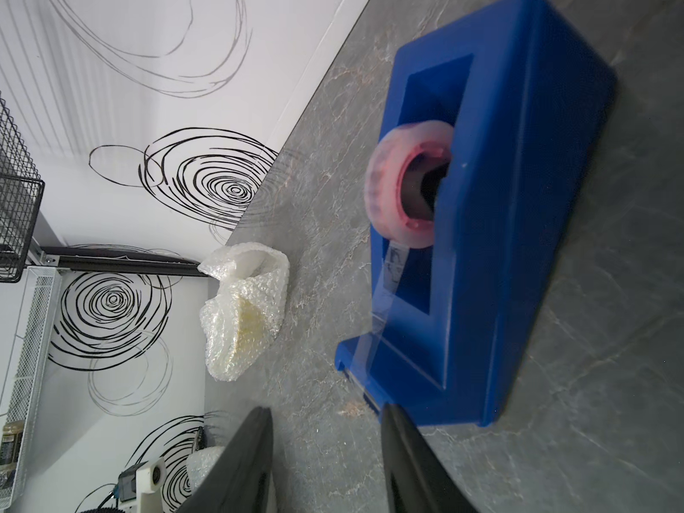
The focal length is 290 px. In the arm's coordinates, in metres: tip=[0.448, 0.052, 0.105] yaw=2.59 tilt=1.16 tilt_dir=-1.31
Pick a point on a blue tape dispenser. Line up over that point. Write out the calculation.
Blue tape dispenser: pixel (492, 222)
Where the gripper would land: (421, 401)
Offset right in the picture ≈ 0.037 m
Offset up in the picture ≈ 0.062 m
Picture right, in the arm's axes = (cos(yaw), sin(yaw)) = (cos(2.59), sin(2.59)) = (-0.852, 0.524)
Picture up, in the arm's axes = (-sin(yaw), cos(yaw)) = (-0.524, -0.852)
Move = offset right × picture right + offset up × picture up = 0.037 × (-0.852, 0.524) + 0.062 × (-0.524, -0.852) = (-0.064, -0.033) m
Goal = tip + move = (0.448, 0.052) + (-0.064, -0.033) = (0.384, 0.019) m
Length of the move = √((-0.064)² + (-0.033)²) = 0.072 m
Lined up to begin with (within 0.02 m)? 0.072 ≥ 0.02, so no
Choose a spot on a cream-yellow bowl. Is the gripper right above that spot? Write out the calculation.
Cream-yellow bowl: pixel (246, 324)
Where the gripper would land: (421, 401)
Offset right in the picture ≈ -0.267 m
Offset up in the picture ≈ 0.026 m
Picture right, in the arm's axes = (cos(yaw), sin(yaw)) = (cos(2.59), sin(2.59)) = (-0.852, 0.524)
Picture up, in the arm's axes = (-sin(yaw), cos(yaw)) = (-0.524, -0.852)
Move = offset right × picture right + offset up × picture up = -0.267 × (-0.852, 0.524) + 0.026 × (-0.524, -0.852) = (0.214, -0.162) m
Goal = tip + move = (0.448, 0.052) + (0.214, -0.162) = (0.662, -0.110) m
Length of the move = √(0.214² + (-0.162)²) = 0.268 m
Lined up (within 0.02 m)? 0.268 ≥ 0.02, so no
